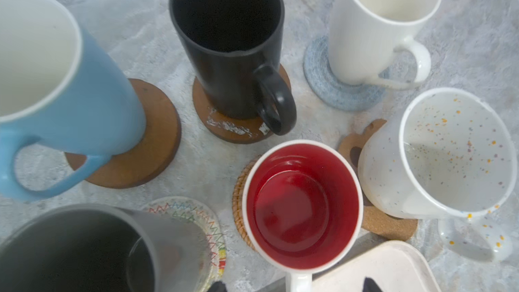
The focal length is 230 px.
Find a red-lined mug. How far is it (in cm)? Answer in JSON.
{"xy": [303, 195], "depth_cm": 23.0}
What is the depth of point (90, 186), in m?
0.228
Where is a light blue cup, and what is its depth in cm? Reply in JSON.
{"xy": [28, 58], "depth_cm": 16.5}
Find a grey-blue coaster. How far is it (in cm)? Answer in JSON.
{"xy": [352, 98], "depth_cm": 27.1}
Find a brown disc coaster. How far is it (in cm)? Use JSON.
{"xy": [133, 167], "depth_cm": 22.5}
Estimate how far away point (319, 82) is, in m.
0.272
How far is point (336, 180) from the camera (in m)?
0.191
